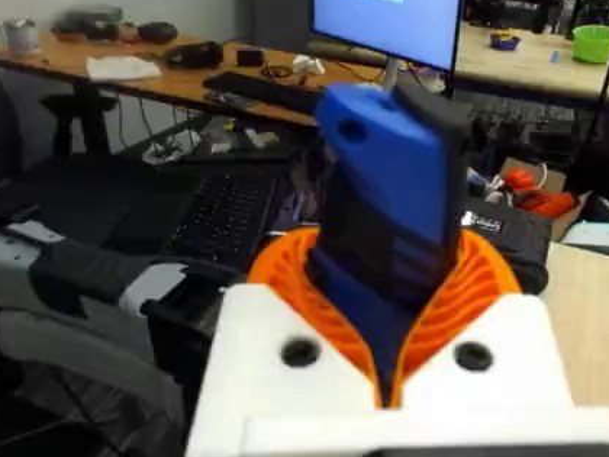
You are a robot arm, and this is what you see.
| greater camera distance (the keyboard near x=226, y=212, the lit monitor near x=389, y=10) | the lit monitor |
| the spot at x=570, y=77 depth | 2.0m |
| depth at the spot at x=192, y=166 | 1.1m |
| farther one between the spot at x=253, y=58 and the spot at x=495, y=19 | the spot at x=495, y=19 |
